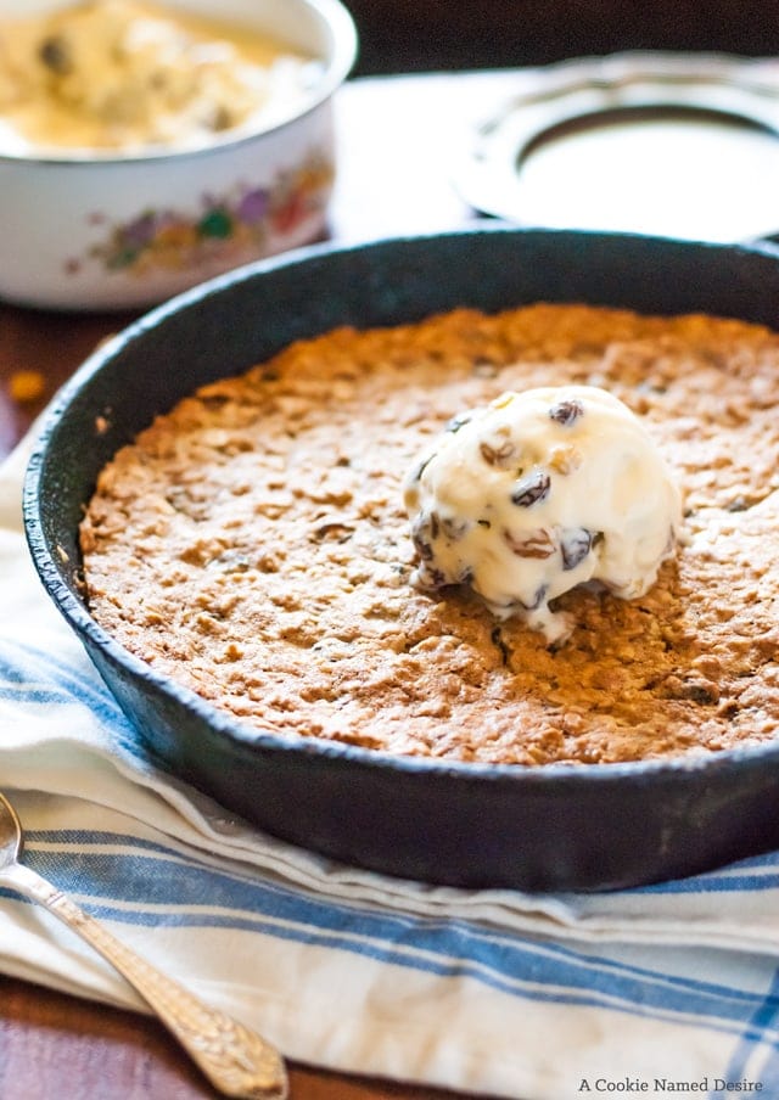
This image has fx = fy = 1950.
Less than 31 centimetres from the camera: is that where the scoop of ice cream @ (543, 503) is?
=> No.
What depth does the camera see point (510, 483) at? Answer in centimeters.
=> 43.8 centimetres.
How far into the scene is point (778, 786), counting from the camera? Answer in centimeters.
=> 40.0 centimetres.
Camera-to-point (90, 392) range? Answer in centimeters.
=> 49.1 centimetres.
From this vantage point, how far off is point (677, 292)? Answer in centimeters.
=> 53.9 centimetres.
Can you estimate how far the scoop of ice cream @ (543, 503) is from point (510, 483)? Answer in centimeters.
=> 0.9 centimetres.
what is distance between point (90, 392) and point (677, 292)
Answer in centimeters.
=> 16.5 centimetres.
